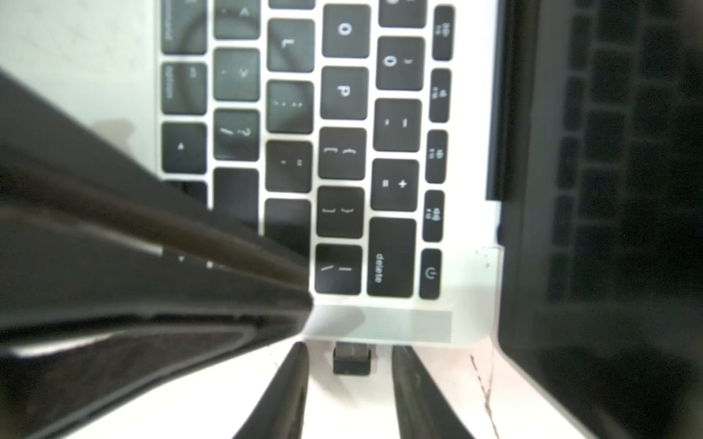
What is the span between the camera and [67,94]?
0.279 feet

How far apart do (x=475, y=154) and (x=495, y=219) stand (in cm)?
2.2

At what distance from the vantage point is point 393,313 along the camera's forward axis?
8.9cm

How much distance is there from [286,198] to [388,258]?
41 mm

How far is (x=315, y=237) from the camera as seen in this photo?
0.285 feet

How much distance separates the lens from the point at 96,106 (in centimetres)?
8.5

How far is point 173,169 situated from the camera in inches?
3.35

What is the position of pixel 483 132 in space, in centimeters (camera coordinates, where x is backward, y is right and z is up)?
(-8.3, 4.6, 2.6)

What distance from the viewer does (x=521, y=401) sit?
95 millimetres

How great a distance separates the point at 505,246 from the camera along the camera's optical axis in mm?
86

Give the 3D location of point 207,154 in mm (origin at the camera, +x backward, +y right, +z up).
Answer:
(-84, -48, 19)

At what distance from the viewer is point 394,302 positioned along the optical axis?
0.089m

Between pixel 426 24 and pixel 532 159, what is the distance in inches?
2.15

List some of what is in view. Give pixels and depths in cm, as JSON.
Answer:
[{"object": "delete key", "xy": [392, 258], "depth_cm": 8.8}, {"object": "laptop", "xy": [471, 289], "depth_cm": 8.8}, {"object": "wireless mouse receiver", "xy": [352, 359], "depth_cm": 9.3}]

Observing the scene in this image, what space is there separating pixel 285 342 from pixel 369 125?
8.2 centimetres

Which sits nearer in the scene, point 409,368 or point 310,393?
point 409,368
